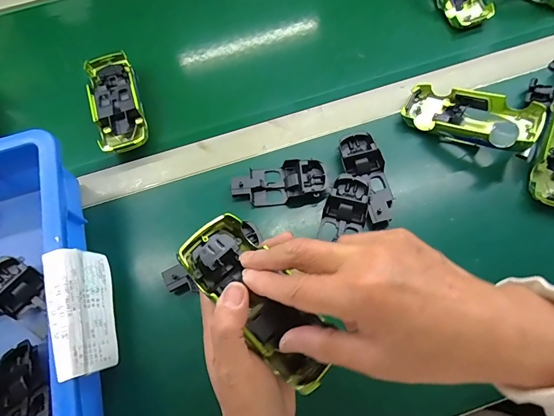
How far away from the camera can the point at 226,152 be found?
1.329ft

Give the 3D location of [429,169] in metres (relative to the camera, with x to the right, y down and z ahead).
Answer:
(0.170, -0.043, 0.395)

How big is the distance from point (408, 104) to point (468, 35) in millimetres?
162

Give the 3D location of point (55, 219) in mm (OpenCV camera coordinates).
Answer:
(-189, 10, 303)

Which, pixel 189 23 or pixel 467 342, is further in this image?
pixel 189 23

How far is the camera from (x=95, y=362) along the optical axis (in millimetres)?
288

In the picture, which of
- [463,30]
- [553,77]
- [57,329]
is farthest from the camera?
[463,30]

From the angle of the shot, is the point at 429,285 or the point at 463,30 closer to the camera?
the point at 429,285

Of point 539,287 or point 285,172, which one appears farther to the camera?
point 285,172

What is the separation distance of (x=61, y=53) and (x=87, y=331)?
0.920 metres

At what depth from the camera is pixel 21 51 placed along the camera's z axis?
0.877 metres

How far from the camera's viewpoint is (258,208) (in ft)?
1.240

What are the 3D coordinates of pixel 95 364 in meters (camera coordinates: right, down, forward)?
(-0.147, 0.127, 0.287)

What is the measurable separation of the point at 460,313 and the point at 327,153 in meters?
0.257

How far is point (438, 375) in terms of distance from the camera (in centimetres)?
18.7

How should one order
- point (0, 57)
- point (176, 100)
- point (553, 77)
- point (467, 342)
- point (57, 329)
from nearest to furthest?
point (467, 342)
point (57, 329)
point (553, 77)
point (0, 57)
point (176, 100)

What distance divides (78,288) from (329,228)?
236mm

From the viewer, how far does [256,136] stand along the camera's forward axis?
0.411 meters

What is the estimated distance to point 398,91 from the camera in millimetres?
424

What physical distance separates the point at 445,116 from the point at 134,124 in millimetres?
355

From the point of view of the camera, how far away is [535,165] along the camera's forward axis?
369 millimetres

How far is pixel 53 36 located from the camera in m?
0.910

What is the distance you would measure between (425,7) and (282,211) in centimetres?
36.9
